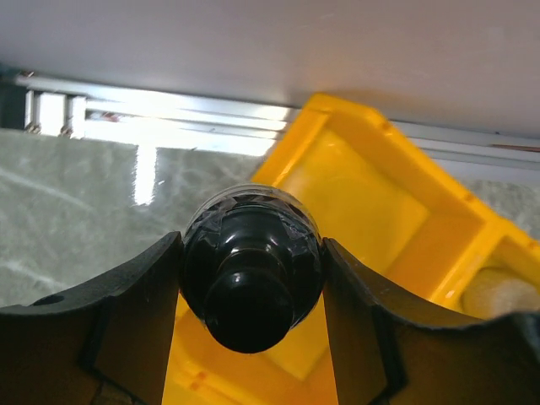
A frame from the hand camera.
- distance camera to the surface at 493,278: 32.3cm
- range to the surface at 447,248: 27.9cm
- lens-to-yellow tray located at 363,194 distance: 32.4cm
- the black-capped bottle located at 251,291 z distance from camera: 8.6cm
